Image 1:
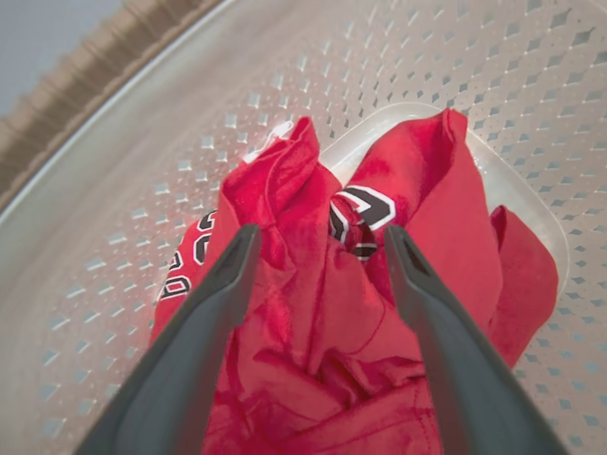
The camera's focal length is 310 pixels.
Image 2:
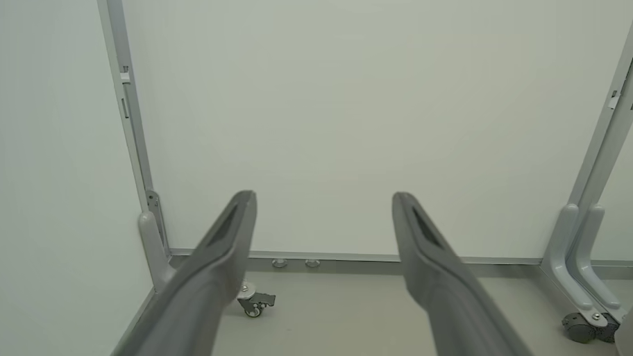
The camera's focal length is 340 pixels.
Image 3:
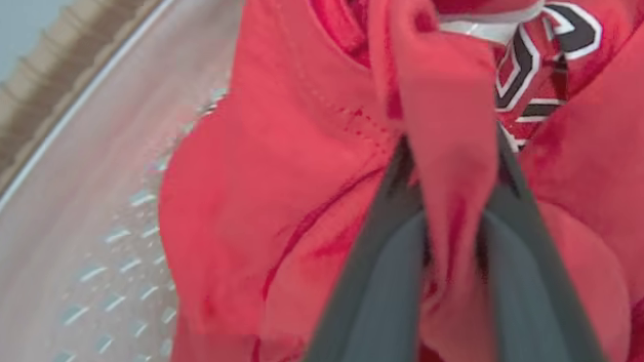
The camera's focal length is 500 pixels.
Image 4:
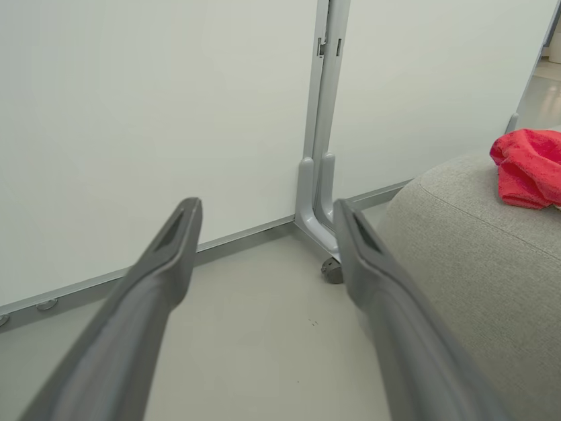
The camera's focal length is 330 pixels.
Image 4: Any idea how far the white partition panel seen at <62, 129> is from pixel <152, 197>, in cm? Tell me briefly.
Straight-line distance, the white partition panel seen at <62, 129> to pixel <152, 197>: 19.1 cm.

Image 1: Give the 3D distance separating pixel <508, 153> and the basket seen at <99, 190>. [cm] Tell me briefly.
The real-world distance between pixel <508, 153> and the basket seen at <99, 190> is approximately 21.7 cm.

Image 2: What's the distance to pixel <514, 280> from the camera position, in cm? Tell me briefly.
From the lens, pixel <514, 280> is about 86.4 cm away.

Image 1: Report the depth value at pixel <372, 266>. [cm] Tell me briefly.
The depth of pixel <372, 266> is 12.5 cm.

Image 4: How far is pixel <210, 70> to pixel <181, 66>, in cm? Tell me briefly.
Pixel <210, 70> and pixel <181, 66> are 5.2 cm apart.

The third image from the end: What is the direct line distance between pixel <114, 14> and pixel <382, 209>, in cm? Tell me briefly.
The distance separating pixel <114, 14> and pixel <382, 209> is roughly 63.6 cm.

